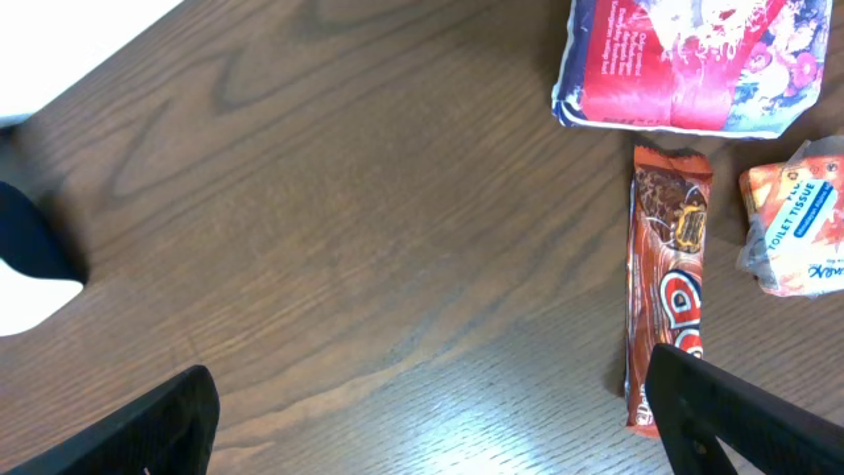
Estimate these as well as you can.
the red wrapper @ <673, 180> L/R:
right
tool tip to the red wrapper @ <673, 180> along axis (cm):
18.5
